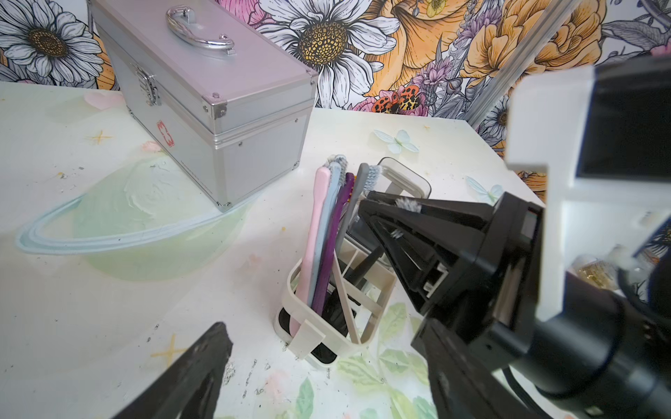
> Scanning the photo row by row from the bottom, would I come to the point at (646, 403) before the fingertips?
yes
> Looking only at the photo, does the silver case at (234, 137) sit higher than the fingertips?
yes
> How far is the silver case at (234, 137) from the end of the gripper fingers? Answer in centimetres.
22.9 cm
